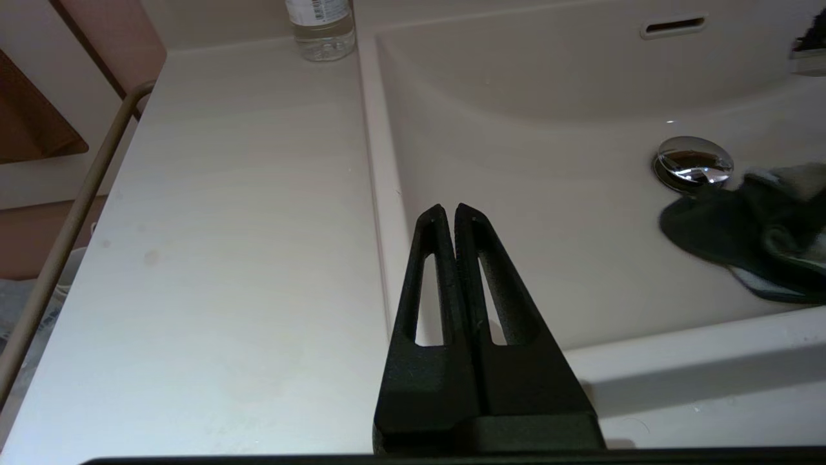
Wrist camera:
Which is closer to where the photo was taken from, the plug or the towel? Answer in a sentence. The closer one is the towel.
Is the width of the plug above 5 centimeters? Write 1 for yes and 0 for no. 1
